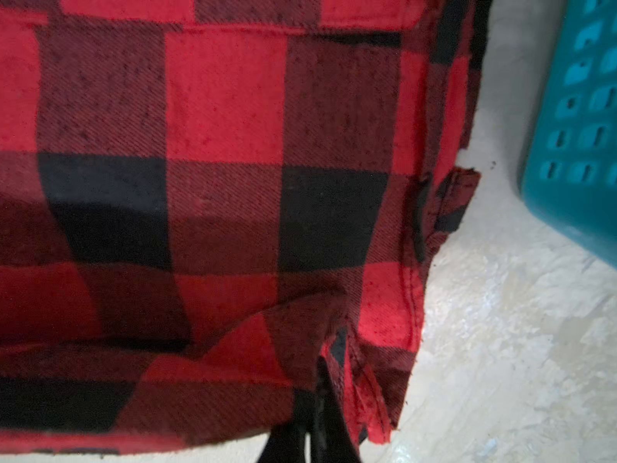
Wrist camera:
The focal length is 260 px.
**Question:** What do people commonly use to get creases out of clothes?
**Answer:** A clothes iron

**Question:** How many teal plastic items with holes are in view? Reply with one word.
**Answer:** One

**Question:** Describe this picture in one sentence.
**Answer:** A red and black checked piece of fabric lies partly folded on a pale, mottled surface, with a teal plastic item with holes at the right and a dark gripper tip at the bottom.

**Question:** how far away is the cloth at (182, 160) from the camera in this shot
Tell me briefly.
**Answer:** The cloth at (182, 160) is at a depth of 90 millimetres.

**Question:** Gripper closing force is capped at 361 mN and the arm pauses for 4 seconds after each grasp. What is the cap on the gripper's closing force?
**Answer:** 361 mN

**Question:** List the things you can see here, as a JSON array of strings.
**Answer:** ["checked fabric", "plastic item with holes", "pale surface", "dark gripper tip"]

